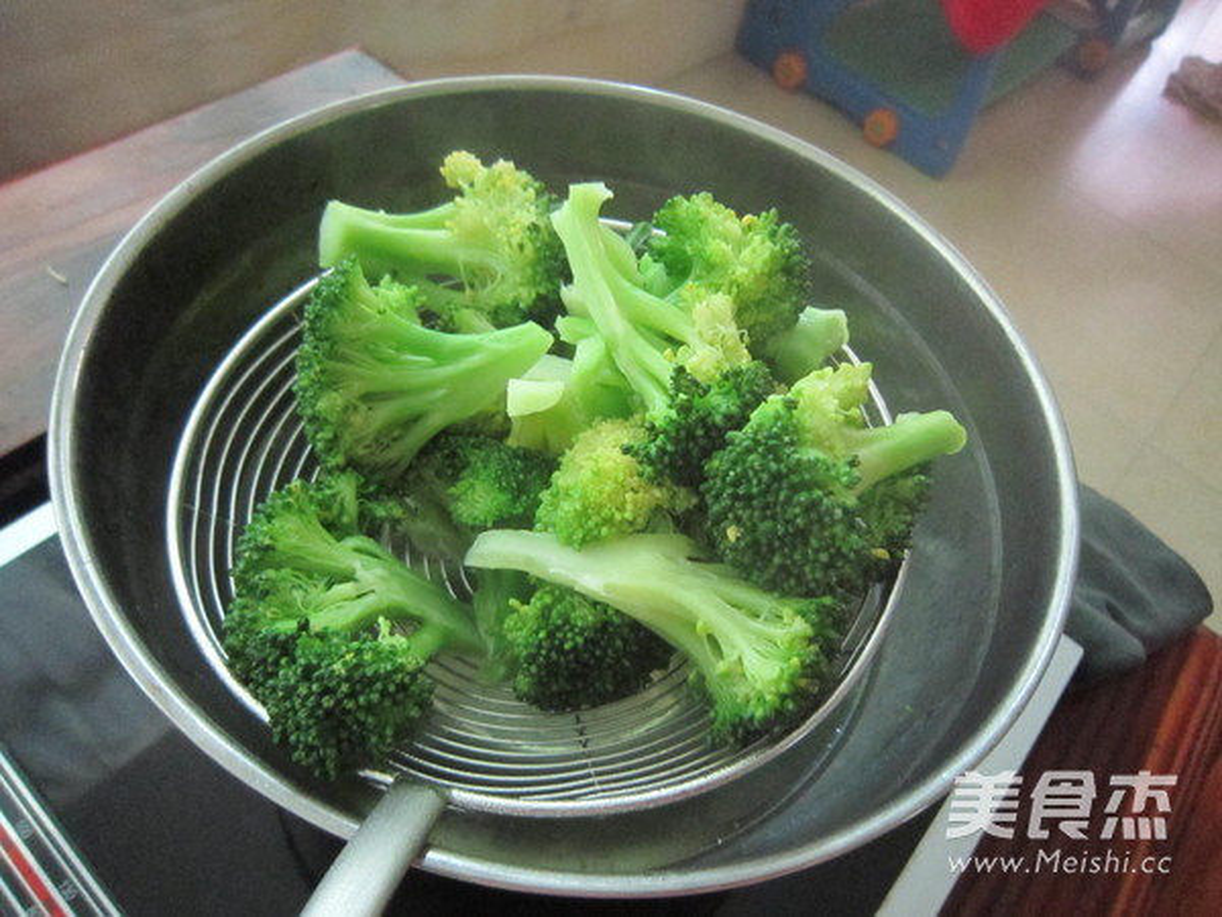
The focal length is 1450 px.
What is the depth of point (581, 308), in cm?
48.1
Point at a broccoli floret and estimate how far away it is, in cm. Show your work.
Position in the image: (695, 620)
Endpoints: (483, 534), (825, 681)
Apparent size = sqrt((825 - 483)^2 + (681 - 534)^2) = 372 px
Actual size ≈ 11.0 cm
Depth = focal length * actual size / apparent size = 1450 * 11.0 / 372 = 42.9 cm
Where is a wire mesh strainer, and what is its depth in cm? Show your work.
Position in the image: (467, 704)
Endpoints: (180, 453), (705, 789)
Apparent size = sqrt((705 - 180)^2 + (789 - 453)^2) = 623 px
Actual size ≈ 20.3 cm
Depth = focal length * actual size / apparent size = 1450 * 20.3 / 623 = 47.2 cm
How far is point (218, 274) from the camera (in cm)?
49.4
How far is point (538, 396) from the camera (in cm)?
45.0
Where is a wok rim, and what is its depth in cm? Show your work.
Position in the image: (438, 858)
Endpoints: (56, 410), (1058, 638)
Apparent size = sqrt((1058 - 56)^2 + (638 - 410)^2) = 1028 px
Actual size ≈ 28.6 cm
Depth = focal length * actual size / apparent size = 1450 * 28.6 / 1028 = 40.3 cm
